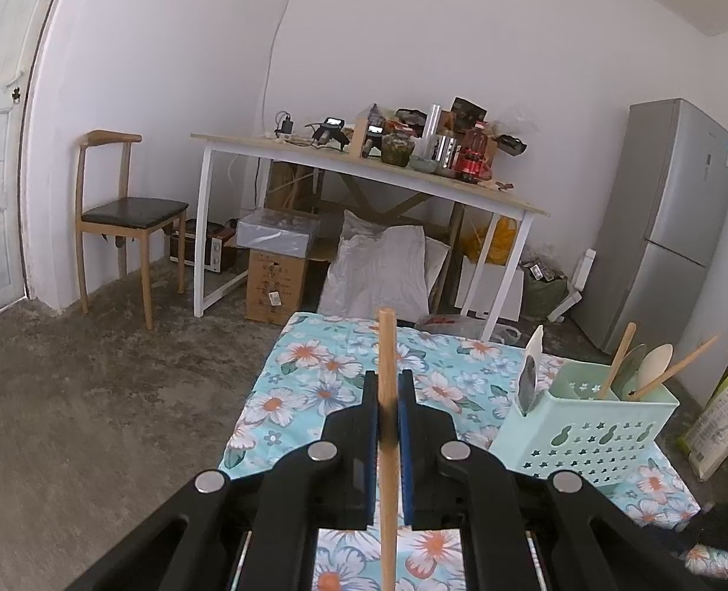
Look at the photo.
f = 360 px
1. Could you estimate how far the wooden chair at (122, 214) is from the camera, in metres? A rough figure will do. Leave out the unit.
1.1
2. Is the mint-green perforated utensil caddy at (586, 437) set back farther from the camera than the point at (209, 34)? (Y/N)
N
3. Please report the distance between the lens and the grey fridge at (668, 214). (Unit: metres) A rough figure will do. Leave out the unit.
1.4
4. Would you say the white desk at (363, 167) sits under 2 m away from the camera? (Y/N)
Y
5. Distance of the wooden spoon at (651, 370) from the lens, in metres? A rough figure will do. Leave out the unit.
0.3
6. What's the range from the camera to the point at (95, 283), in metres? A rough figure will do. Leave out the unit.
1.3
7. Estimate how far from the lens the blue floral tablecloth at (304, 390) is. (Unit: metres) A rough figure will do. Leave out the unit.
0.4
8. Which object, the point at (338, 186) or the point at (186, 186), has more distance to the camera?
point at (338, 186)
